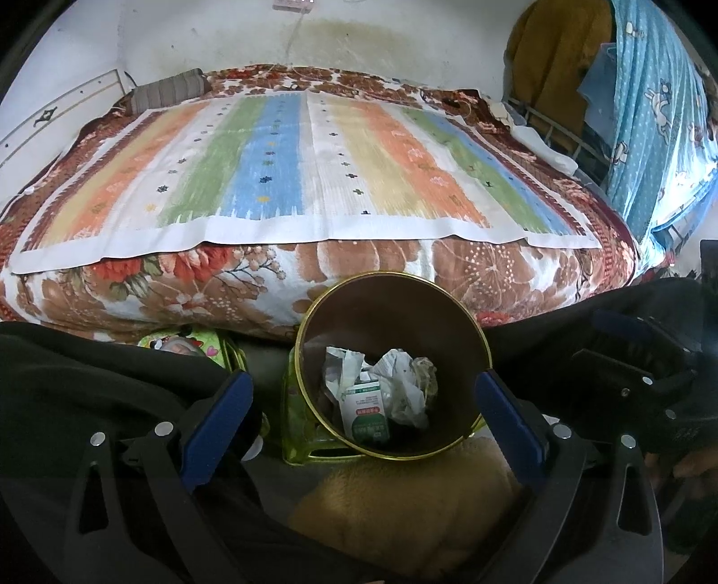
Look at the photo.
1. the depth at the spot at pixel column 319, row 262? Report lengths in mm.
~350 mm.
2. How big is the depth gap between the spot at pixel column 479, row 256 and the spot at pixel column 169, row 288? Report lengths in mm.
~101 mm.
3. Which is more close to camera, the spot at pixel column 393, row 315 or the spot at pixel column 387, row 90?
The spot at pixel column 393, row 315.
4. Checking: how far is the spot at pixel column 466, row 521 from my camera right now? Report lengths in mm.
~211 mm.
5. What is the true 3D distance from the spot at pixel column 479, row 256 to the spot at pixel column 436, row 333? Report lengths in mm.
~142 mm.
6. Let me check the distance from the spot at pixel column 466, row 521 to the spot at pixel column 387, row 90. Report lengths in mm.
~1417 mm.
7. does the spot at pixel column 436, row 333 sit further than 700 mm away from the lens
Nope.
